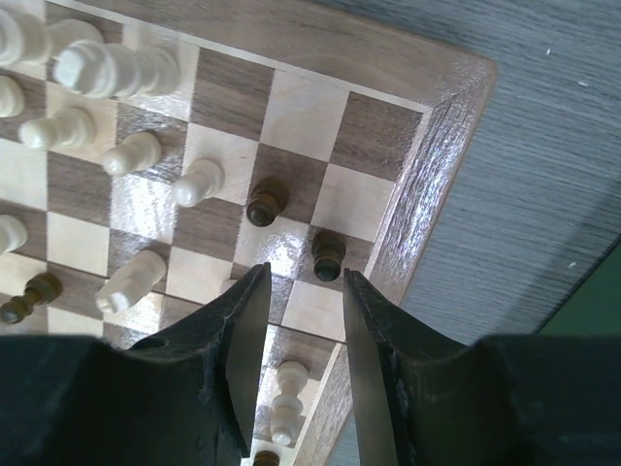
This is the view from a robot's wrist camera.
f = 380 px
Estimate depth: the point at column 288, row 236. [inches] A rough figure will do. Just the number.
7
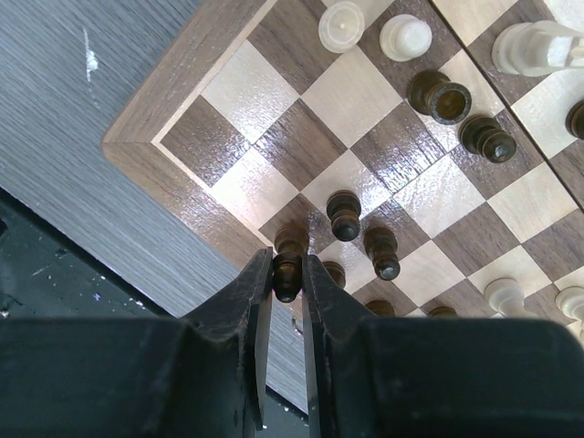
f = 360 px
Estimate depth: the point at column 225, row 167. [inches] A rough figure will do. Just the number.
6
